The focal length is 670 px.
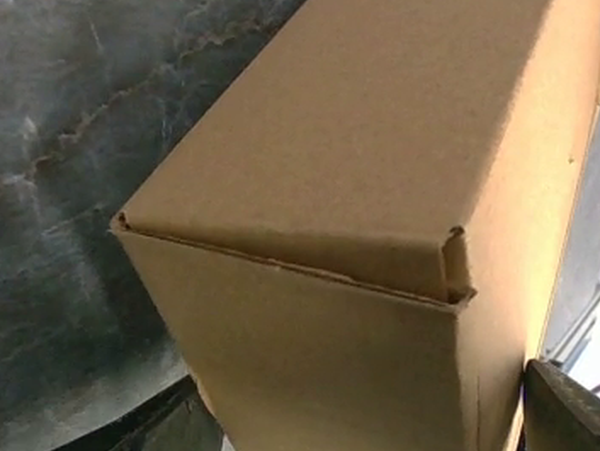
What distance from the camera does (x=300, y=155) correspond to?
0.096m

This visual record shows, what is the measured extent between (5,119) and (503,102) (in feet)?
0.251

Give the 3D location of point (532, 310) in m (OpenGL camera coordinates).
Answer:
(0.052, -0.019, -0.144)

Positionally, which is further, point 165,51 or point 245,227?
point 165,51

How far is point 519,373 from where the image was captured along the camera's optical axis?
5.27 inches

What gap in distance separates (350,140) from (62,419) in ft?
0.271

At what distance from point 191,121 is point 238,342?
0.057 m

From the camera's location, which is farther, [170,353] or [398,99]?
[170,353]

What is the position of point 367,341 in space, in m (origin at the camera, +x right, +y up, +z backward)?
(0.009, -0.016, -0.090)

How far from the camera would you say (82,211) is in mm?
127

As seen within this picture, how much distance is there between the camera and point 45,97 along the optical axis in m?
0.117

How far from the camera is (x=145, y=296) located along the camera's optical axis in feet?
0.475

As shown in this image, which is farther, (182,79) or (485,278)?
(182,79)

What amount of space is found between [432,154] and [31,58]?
6.6 cm

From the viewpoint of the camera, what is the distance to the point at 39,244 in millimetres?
122

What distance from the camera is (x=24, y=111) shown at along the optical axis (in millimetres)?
114

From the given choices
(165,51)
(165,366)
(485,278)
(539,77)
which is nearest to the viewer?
(485,278)

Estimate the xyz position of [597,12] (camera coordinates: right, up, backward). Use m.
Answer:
(0.084, 0.060, -0.185)

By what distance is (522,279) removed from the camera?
0.400ft

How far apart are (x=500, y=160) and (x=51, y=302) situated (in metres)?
0.084

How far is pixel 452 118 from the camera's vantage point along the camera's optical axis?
94 millimetres

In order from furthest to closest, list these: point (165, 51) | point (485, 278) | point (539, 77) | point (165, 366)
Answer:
1. point (165, 366)
2. point (165, 51)
3. point (539, 77)
4. point (485, 278)

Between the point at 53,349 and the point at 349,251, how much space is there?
2.87 inches
